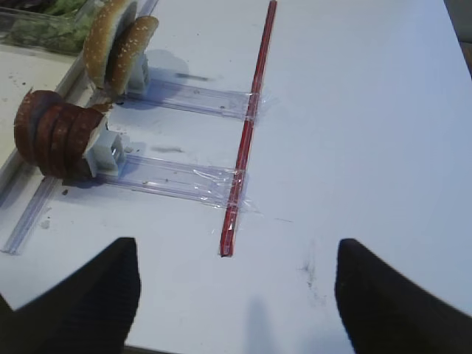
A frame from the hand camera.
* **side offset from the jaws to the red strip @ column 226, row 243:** Left: 8 mm
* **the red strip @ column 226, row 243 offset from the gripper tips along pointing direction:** 159 mm
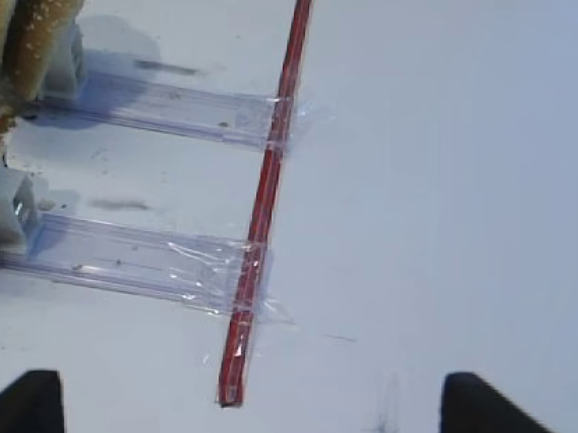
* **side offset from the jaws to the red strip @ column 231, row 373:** Left: 8 mm
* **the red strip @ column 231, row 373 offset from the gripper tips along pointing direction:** 161 mm
